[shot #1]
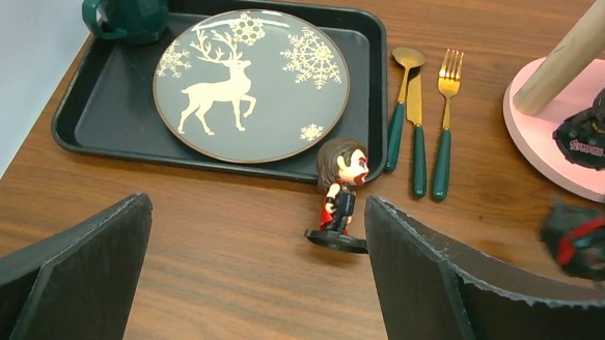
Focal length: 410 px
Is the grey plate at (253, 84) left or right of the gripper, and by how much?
1.9 cm to the left
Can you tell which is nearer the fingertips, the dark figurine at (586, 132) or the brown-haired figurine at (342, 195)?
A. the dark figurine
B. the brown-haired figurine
B
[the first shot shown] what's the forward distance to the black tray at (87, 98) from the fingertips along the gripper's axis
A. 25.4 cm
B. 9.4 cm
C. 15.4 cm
A
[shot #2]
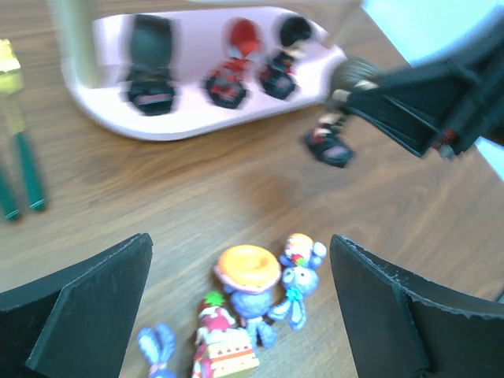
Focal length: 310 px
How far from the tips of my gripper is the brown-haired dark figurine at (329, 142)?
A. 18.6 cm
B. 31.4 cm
A
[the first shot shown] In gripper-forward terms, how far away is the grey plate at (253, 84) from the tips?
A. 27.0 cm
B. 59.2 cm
A
